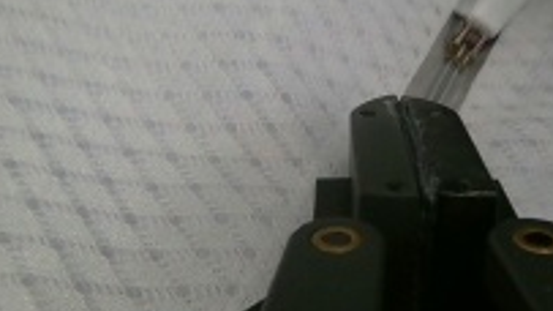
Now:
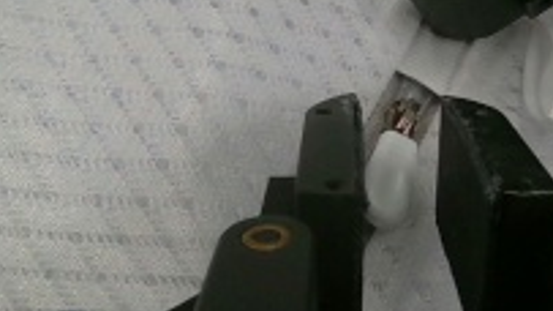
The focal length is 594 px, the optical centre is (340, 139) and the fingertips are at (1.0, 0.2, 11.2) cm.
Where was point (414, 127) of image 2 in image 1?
[469, 58]
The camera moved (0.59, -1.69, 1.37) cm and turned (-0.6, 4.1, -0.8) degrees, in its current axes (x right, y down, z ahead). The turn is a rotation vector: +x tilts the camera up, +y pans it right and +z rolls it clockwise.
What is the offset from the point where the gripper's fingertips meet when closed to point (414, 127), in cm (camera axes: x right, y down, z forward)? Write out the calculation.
Match in image 1: (469, 58)
Lens distortion: small
With the camera's turn undone = (469, 58) rotated by (0.6, -4.1, 0.8) degrees = (426, 54)
Parallax in y = 54 - 127 = -73 px
Pixels from centre = 54 - 139 = -85 px
Depth = (focal length * move down - pixels from centre * move ahead) / parallax = (594 * (-1.69) - (-85) * 1.37) / (-73) = (-1003.86 - (-116.45)) / (-73) = -887.41 / (-73) = 12.2 cm
Right of the camera = (x - centre x) * depth / focal length = (414 - 340) * 12.2 / 594 = 1.5 cm
Down from the camera = (y - centre y) * depth / focal length = (127 - 139) * 12.2 / 594 = -0.2 cm
From the fingertips = (right, down, depth) - fingertips = (1.5, -0.2, 12.2) - (1.0, 0.2, 11.2) = (0.5, -0.4, 1.0) cm
Would the fingertips close on that exact spot? maybe
